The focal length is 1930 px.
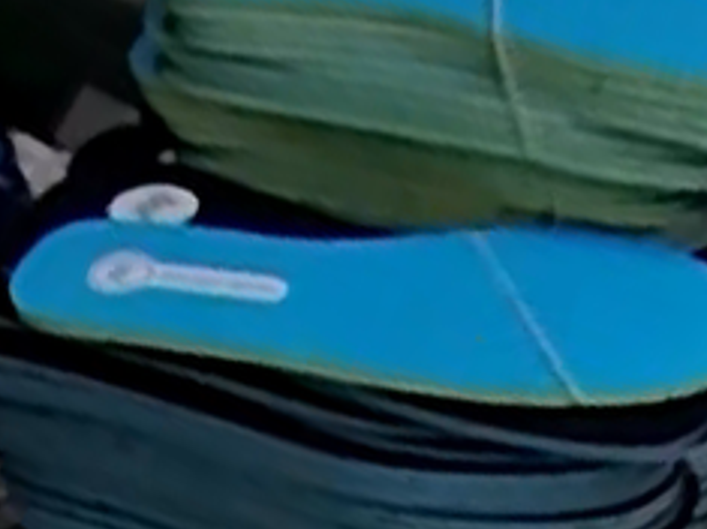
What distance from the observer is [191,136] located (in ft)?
2.025

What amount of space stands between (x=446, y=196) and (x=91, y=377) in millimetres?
121

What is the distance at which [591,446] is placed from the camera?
0.519 meters

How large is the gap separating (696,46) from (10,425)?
0.789 ft

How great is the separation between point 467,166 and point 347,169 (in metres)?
0.041

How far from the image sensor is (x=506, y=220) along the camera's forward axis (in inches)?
23.11

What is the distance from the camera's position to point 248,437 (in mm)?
551

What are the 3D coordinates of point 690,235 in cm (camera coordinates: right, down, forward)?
(10.2, -0.9, 58.3)

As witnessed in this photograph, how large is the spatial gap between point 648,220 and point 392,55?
91 millimetres

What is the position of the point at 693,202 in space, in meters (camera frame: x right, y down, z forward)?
(0.105, -0.019, 0.591)

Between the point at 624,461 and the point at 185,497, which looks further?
the point at 185,497

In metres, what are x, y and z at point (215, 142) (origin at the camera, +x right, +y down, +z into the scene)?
(-0.044, -0.039, 0.615)

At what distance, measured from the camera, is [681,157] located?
1.796 ft

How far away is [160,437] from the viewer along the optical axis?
571 millimetres

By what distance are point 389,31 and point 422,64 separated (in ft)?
0.044

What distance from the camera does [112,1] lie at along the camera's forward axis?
1.819 meters

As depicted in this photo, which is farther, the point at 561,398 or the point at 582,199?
the point at 582,199

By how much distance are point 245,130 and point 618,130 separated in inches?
4.97

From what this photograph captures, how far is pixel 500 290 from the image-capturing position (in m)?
0.546

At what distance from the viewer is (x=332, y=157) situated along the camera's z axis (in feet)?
1.970
